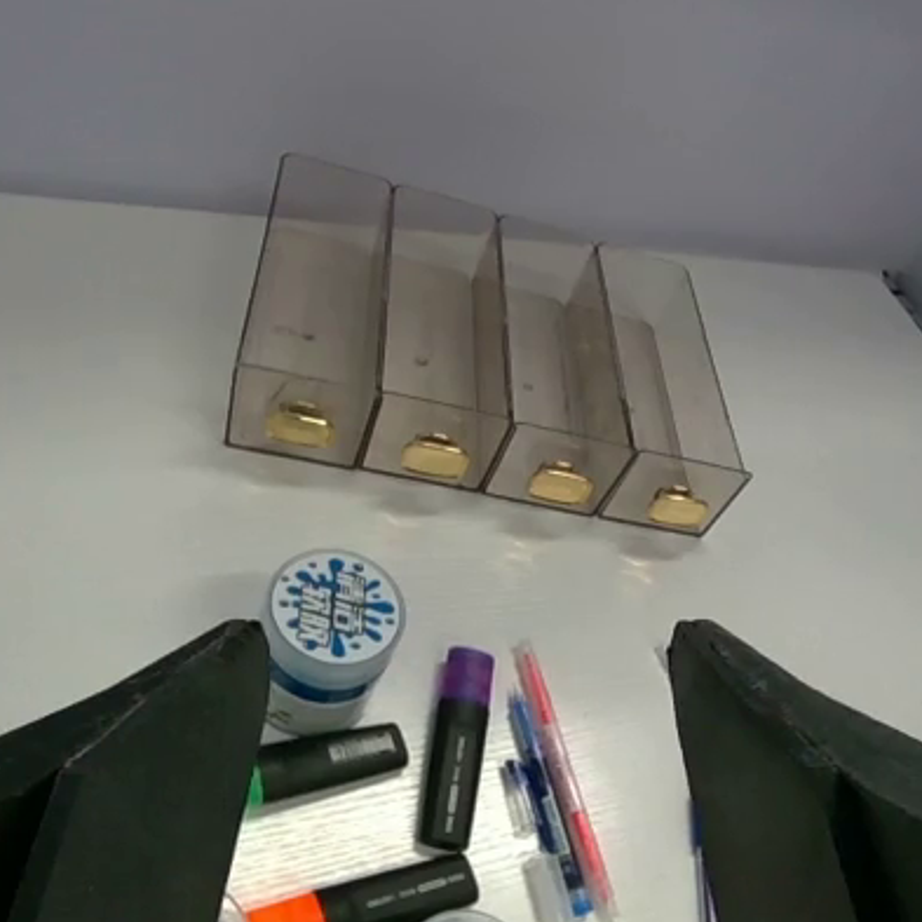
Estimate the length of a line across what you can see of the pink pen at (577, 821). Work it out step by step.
Actual size ≈ 14.9 cm
Opposite edges: (520, 646), (610, 921)
Size in pixels = √((610 − 520)² + (921 − 646)²) = 289 px
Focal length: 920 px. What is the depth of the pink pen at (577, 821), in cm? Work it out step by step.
Depth = focal length × actual size / size in pixels = 920 × 14.9 / 289 = 47.4 cm
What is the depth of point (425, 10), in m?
0.606
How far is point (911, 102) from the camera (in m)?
0.807
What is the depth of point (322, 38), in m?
0.600
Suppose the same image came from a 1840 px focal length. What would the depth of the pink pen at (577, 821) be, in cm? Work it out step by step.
Depth = focal length × actual size / size in pixels = 1840 × 14.9 / 289 = 94.9 cm
